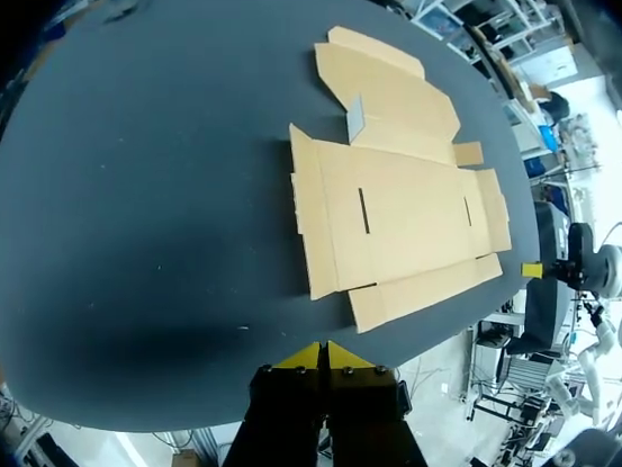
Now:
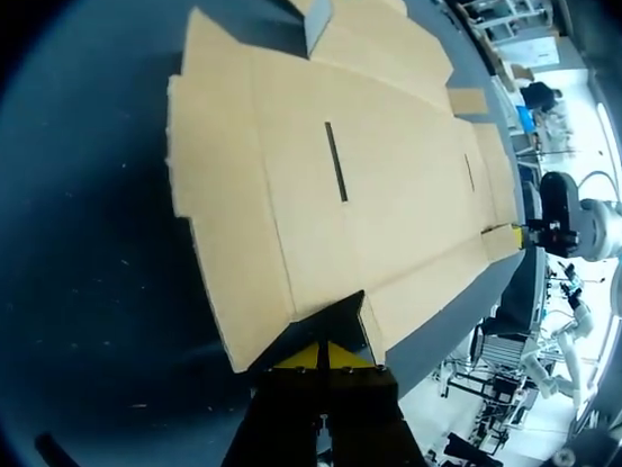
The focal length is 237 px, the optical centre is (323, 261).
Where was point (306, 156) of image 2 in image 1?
[342, 205]
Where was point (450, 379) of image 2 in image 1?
[476, 402]
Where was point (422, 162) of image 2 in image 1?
[416, 201]
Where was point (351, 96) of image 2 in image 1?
[368, 163]
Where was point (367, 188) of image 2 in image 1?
[376, 220]
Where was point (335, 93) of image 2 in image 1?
[358, 164]
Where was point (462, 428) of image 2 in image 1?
[487, 454]
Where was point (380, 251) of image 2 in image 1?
[384, 256]
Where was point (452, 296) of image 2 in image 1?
[443, 293]
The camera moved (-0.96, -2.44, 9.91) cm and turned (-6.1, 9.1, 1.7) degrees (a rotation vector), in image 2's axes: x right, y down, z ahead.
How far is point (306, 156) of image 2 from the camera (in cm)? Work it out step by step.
In image 1: (342, 205)
Lens distortion: too large to triangulate
Depth by eye ≈ 9.9 cm
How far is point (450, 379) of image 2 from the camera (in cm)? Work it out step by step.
In image 1: (476, 402)
Lens distortion: too large to triangulate
Depth by eye ≈ 170.8 cm
